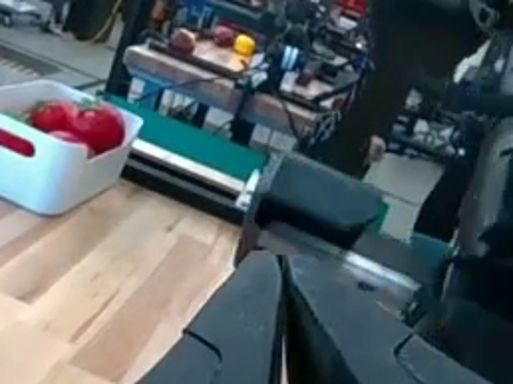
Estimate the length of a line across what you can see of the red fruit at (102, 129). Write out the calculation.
Physical size ≈ 6.0 cm
Edges: (81, 107), (118, 145)
Size in pixels = √((118 - 81)² + (145 - 107)²) = 53 px
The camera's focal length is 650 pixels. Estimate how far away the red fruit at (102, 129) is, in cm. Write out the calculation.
Distance from the camera = focal length · physical size / size in pixels = 650 · 6.0 / 53 = 73.6 cm
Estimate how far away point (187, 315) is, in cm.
55.0
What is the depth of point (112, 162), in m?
0.718
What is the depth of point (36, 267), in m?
0.535
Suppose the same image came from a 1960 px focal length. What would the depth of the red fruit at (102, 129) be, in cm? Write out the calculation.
Distance from the camera = focal length · physical size / size in pixels = 1960 · 6.0 / 53 = 221.9 cm
